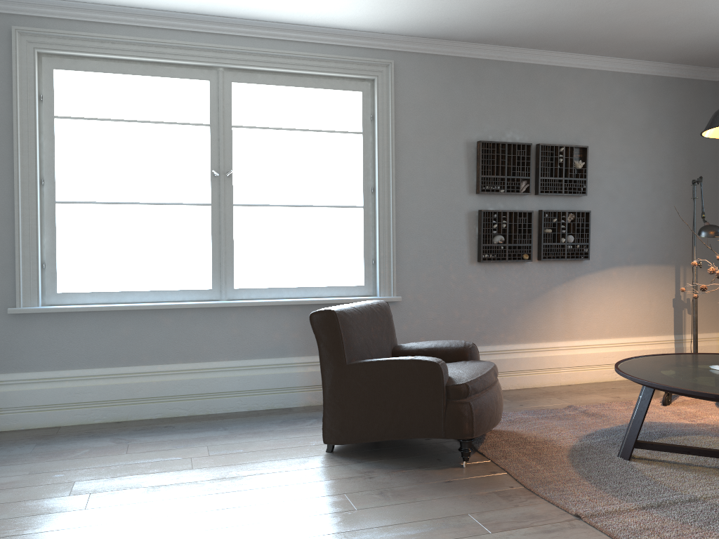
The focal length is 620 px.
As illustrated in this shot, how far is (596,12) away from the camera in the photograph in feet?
14.1

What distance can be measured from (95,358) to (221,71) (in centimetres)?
215

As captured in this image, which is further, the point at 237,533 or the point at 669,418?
the point at 669,418

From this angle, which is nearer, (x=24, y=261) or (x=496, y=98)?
(x=24, y=261)

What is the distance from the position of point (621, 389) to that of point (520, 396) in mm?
885

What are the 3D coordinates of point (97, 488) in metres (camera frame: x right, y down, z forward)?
(-1.23, 1.04, 2.92)

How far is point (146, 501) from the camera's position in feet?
9.02

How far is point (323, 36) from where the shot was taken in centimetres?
455

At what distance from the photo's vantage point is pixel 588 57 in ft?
17.0

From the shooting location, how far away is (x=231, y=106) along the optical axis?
4420 millimetres

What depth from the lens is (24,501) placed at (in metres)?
2.77

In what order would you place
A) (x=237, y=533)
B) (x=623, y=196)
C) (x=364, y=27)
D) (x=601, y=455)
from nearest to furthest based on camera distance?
1. (x=237, y=533)
2. (x=601, y=455)
3. (x=364, y=27)
4. (x=623, y=196)

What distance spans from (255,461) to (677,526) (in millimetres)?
1984

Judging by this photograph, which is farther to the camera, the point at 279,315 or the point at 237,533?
the point at 279,315

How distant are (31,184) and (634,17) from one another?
4232 millimetres

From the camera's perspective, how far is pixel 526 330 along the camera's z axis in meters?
5.10

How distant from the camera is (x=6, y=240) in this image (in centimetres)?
397

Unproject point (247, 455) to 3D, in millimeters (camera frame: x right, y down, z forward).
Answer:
(-610, 1033, 3390)

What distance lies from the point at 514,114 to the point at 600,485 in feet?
10.3

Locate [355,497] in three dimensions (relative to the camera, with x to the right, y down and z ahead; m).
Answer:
(-0.02, 1.03, 2.76)

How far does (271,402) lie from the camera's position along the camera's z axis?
4.44 m

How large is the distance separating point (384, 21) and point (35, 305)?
9.94 ft

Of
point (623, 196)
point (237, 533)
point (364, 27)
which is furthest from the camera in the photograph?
point (623, 196)
